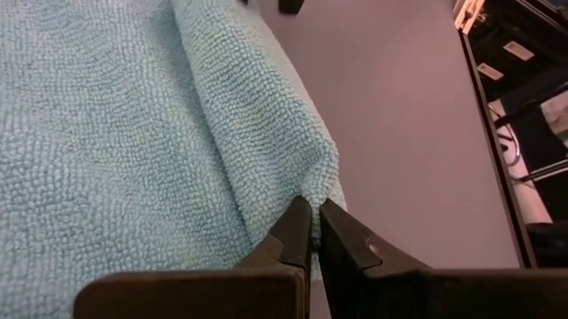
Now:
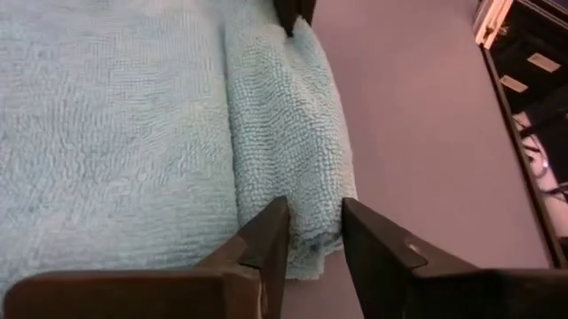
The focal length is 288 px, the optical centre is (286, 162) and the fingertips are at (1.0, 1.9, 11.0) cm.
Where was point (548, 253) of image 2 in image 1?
[517, 246]
